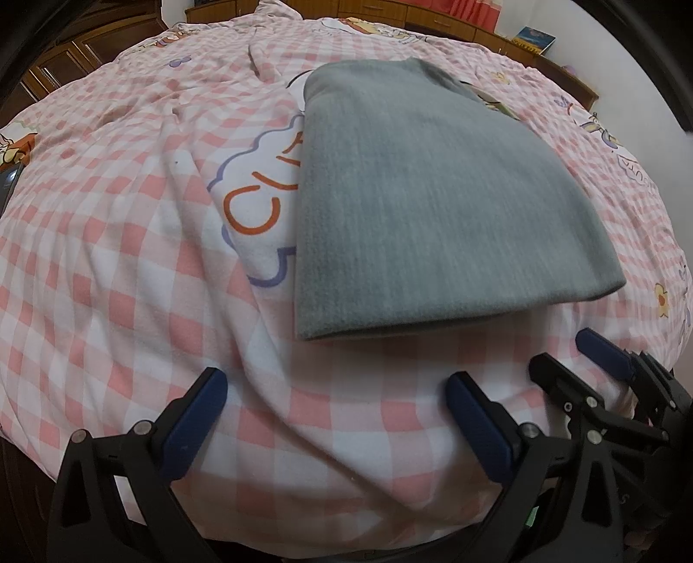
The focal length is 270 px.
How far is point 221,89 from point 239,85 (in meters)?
0.023

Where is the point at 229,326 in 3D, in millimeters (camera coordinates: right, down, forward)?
(-41, 12, 98)

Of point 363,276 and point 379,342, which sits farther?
point 379,342

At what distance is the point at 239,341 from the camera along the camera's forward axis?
94 mm

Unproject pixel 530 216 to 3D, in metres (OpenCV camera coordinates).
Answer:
(0.086, -0.035, 0.090)

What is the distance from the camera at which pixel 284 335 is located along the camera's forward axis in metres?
0.098

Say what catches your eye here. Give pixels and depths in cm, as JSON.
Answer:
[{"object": "pink checked bed cover", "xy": [108, 243], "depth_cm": 9.9}]

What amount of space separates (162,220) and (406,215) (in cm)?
10.9

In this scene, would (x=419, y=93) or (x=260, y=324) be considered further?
(x=419, y=93)

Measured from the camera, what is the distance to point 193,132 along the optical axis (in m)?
0.138

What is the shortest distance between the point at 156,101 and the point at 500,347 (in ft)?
1.381

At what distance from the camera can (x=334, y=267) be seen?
7.7 centimetres

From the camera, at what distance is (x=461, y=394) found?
0.288ft

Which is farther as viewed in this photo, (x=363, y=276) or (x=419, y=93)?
(x=419, y=93)

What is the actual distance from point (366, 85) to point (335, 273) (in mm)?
123

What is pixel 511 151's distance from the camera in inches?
4.18

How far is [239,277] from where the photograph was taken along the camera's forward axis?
0.101 meters

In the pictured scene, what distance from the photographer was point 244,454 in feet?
0.278
